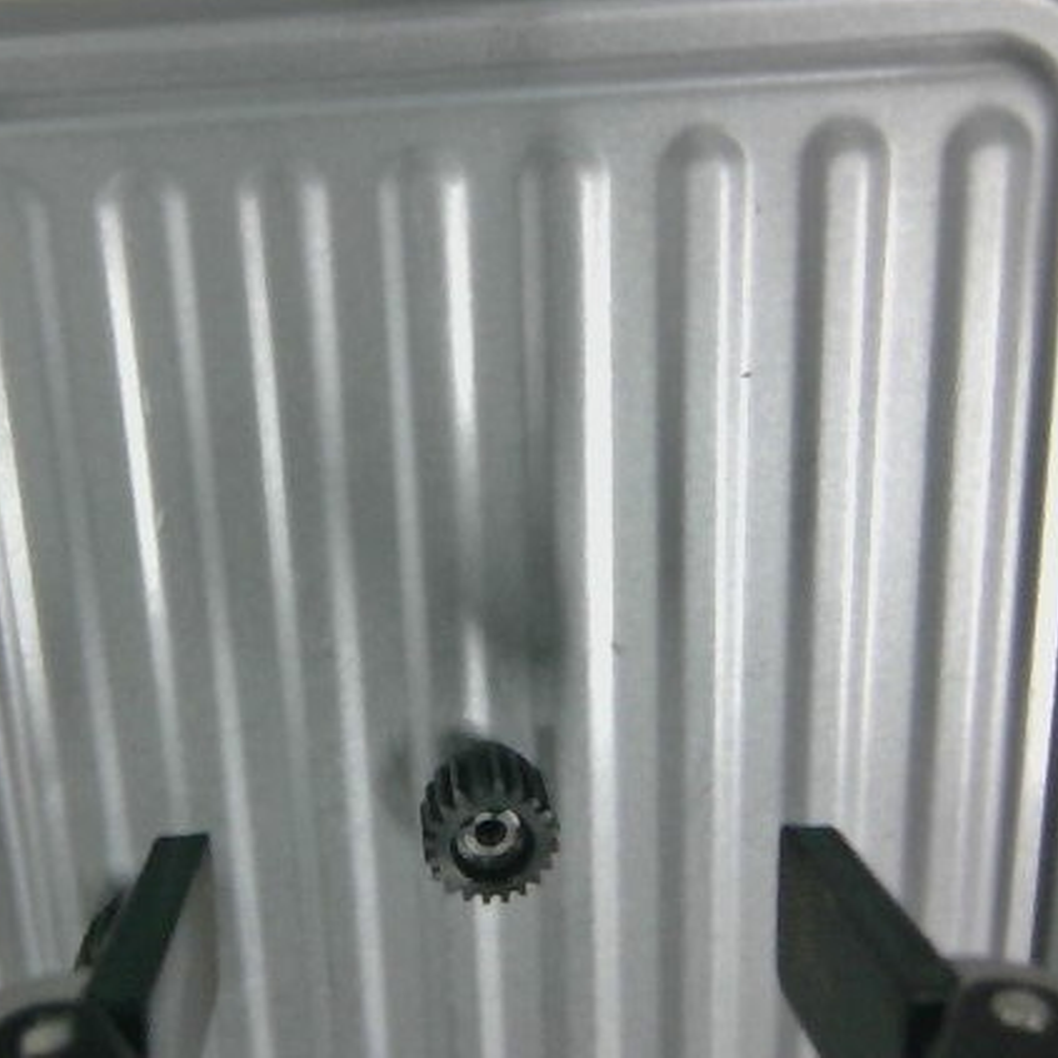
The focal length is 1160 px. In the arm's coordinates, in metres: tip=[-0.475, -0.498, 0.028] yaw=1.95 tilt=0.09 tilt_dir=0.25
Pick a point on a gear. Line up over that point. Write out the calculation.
Gear: pixel (491, 826)
Where the gripper would land: (486, 818)
Offset right in the image ≈ 0.001 m
Offset up in the image ≈ -0.004 m
Image right, in the arm's axes = (cos(yaw), sin(yaw)) = (cos(1.95), sin(1.95)) = (-0.370, 0.929)
Image up, in the arm's axes = (-sin(yaw), cos(yaw)) = (-0.929, -0.370)
Move = offset right · image right + offset up · image up = 0.001 · (-0.370, 0.929) + (-0.004) · (-0.929, -0.370) = (0.003, 0.002) m
Goal = tip + move = (-0.475, -0.498) + (0.003, 0.002) = (-0.472, -0.496) m
Length of the move = √(0.003² + 0.002²) = 0.004 m
Lined up to begin with (within 0.02 m)? 0.004 < 0.02, so yes
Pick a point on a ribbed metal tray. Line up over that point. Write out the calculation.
Ribbed metal tray: pixel (619, 346)
Where the gripper would land: (486, 818)
Offset right in the image ≈ 0.020 m
Offset up in the image ≈ 0.073 m
Image right, in the arm's axes = (cos(yaw), sin(yaw)) = (cos(1.95), sin(1.95)) = (-0.370, 0.929)
Image up, in the arm's axes = (-sin(yaw), cos(yaw)) = (-0.929, -0.370)
Move = offset right · image right + offset up · image up = 0.020 · (-0.370, 0.929) + 0.073 · (-0.929, -0.370) = (-0.075, -0.008) m
Goal = tip + move = (-0.475, -0.498) + (-0.075, -0.008) = (-0.550, -0.506) m
Length of the move = √((-0.075)² + (-0.008)²) = 0.075 m
Lined up to begin with (within 0.02 m)? 0.075 ≥ 0.02, so no
